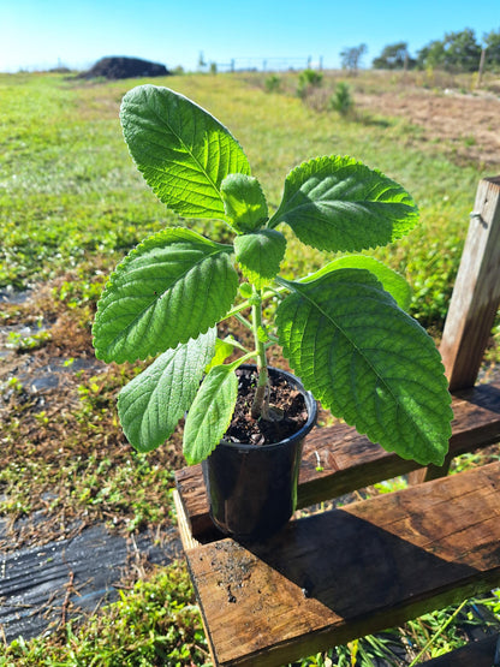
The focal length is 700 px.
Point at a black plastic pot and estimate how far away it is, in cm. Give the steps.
Location: (256, 480)
Edge pixels: (226, 534), (304, 389)
Span in the image = √((304 − 226)² + (534 − 389)²) = 165 px
Real span ≈ 16.8 cm
Depth = focal length × real span / span in the image = 700 × 16.8 / 165 = 71.3 cm
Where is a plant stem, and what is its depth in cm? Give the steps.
Location: (261, 358)
Edge pixels: (256, 290), (262, 416)
Span in the image = √((262 − 256)² + (416 − 290)²) = 126 px
Real span ≈ 13.0 cm
Depth = focal length × real span / span in the image = 700 × 13.0 / 126 = 72.2 cm
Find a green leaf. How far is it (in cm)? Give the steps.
Location: (368, 363)
Edge pixels: (284, 281), (445, 452)
Span in the image = √((445 − 284)² + (452 − 281)²) = 235 px
Real span ≈ 19.0 cm
Depth = focal length × real span / span in the image = 700 × 19.0 / 235 = 56.6 cm
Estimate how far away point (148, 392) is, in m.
0.651
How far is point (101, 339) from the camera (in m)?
0.557
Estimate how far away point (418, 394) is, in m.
0.558
